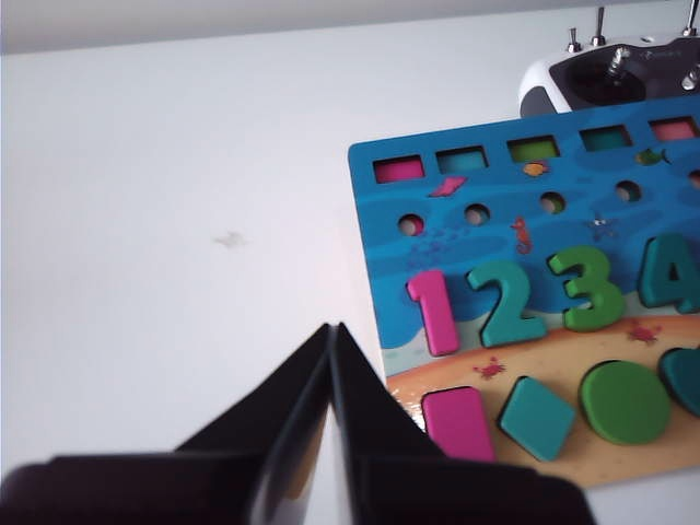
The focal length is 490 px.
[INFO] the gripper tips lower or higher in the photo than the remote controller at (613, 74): lower
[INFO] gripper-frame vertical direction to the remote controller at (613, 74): up
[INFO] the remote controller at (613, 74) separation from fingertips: 10.9 inches
